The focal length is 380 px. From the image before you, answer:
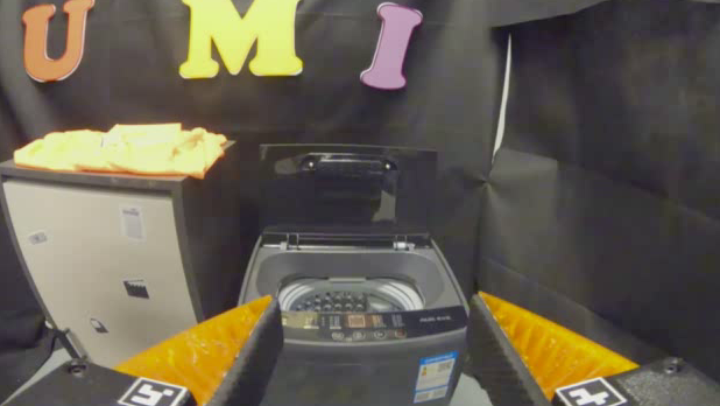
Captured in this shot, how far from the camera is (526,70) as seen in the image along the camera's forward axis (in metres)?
0.89

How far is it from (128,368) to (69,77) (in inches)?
49.93

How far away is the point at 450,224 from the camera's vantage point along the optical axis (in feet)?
3.75

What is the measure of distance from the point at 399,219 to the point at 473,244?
492mm

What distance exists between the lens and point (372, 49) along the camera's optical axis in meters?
1.00

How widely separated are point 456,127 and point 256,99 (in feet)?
1.93

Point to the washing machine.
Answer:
(362, 350)

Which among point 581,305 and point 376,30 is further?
point 376,30

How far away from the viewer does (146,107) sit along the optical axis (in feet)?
3.13

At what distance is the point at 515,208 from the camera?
3.210 feet

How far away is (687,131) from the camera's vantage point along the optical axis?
48.4 centimetres

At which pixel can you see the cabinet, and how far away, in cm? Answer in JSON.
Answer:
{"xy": [110, 263], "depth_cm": 53.9}

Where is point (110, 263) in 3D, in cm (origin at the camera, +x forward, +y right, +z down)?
(53.9, -43.3, 13.6)

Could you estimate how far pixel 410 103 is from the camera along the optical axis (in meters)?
1.07

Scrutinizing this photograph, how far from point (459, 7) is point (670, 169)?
801 millimetres

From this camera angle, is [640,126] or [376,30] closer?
[640,126]

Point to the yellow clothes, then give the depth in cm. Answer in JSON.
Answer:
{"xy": [126, 149], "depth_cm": 53.7}

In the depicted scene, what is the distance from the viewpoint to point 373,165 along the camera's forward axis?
726 millimetres

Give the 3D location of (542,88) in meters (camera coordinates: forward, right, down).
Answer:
(0.842, 0.470, -0.328)

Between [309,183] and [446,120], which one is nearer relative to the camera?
[309,183]
